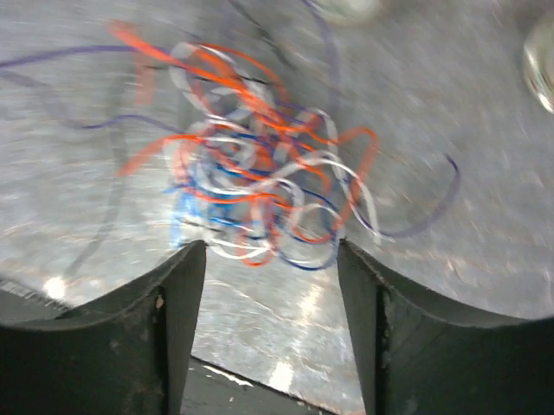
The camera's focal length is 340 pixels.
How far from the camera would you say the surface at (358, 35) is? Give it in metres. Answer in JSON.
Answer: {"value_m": 0.219}
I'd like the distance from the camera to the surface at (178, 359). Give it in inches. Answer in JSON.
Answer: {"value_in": 4.3}
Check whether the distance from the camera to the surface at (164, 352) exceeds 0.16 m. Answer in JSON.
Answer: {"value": false}
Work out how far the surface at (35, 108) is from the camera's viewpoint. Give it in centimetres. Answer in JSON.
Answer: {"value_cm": 26.0}
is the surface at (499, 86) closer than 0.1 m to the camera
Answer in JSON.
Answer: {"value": false}
